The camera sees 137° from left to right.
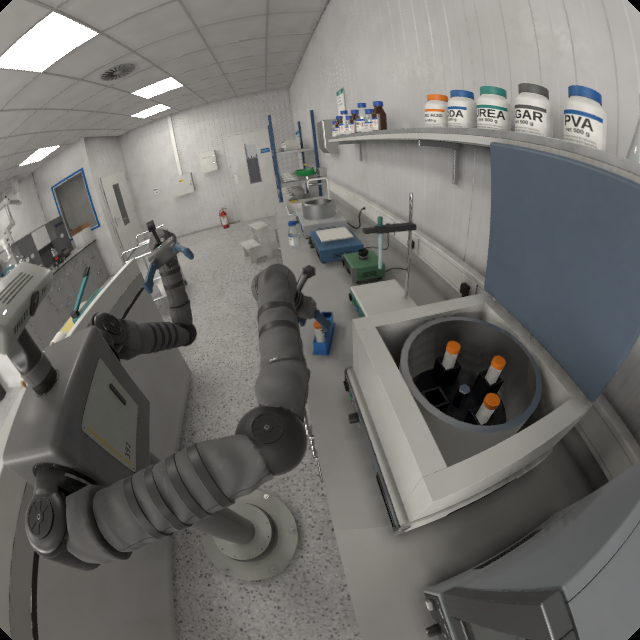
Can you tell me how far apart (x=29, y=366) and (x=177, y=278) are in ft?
1.968

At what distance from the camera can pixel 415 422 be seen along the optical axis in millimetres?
366

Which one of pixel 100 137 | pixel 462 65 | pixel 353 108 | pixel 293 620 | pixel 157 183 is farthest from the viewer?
pixel 157 183

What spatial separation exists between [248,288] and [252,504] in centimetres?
246.2

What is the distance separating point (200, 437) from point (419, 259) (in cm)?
174.7

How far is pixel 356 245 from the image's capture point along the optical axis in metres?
1.359

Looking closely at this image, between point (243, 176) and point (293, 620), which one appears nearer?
point (293, 620)

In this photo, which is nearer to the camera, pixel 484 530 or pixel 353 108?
pixel 484 530

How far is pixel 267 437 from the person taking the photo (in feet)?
0.948

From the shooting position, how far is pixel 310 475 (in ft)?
4.445

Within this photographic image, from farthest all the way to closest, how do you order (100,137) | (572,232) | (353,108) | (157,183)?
(157,183) > (100,137) > (353,108) > (572,232)

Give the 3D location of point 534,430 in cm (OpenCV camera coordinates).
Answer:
(34.2, 17.6, 30.5)

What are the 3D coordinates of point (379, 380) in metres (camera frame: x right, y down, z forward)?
(0.102, 0.104, 0.444)

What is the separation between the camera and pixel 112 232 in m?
3.982

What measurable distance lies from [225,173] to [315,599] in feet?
21.562

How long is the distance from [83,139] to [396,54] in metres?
5.415

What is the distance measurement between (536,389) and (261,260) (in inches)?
147.89

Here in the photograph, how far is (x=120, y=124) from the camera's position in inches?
122.11

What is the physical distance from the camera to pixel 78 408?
28.6 cm

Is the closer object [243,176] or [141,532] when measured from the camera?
[141,532]

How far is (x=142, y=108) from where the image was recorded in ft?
9.251

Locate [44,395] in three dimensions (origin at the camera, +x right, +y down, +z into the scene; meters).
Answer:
(-0.464, 0.127, 0.265)

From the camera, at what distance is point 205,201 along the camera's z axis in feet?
17.409
